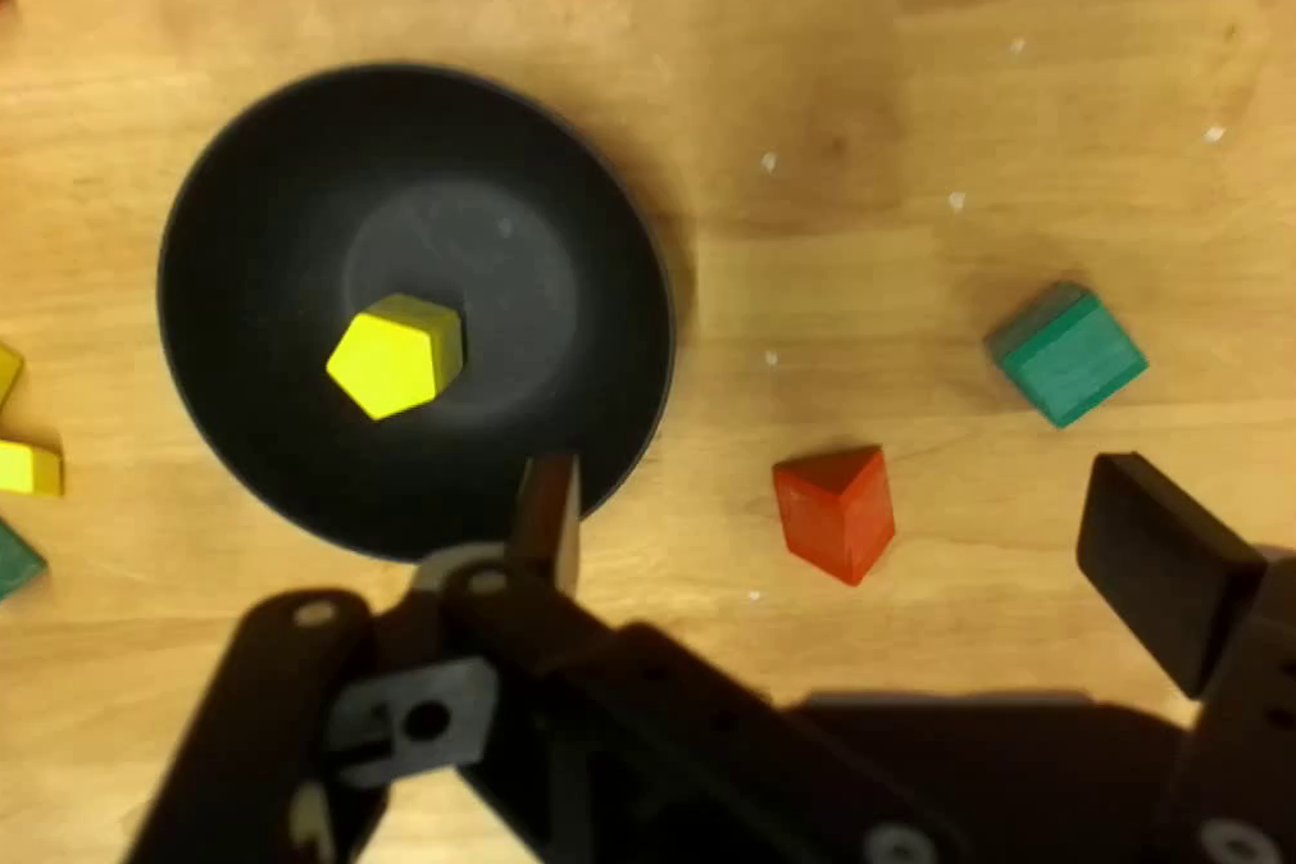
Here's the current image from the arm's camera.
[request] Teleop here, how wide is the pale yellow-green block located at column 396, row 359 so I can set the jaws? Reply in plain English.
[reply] About 4.7 cm, judging by the image.
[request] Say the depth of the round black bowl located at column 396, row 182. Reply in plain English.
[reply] Approximately 35.2 cm.
